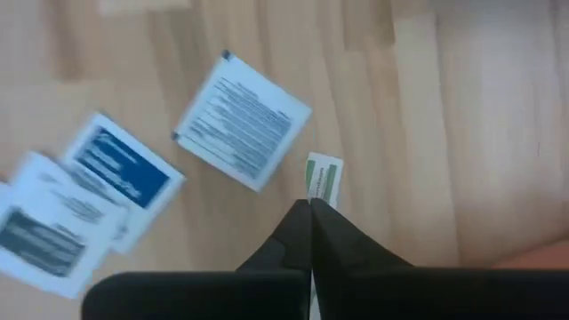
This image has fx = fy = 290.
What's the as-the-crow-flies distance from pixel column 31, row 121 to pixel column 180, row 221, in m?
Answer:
0.080 metres or so.
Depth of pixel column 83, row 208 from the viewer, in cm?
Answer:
Depth: 13.5 centimetres.
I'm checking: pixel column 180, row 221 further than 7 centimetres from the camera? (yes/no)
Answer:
Yes
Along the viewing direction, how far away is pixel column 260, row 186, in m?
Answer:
It's roughly 0.144 metres from the lens.
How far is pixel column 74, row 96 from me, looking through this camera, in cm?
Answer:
Pixel column 74, row 96 sits about 13.0 centimetres away.
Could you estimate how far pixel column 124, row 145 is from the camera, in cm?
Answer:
Roughly 13.5 centimetres.
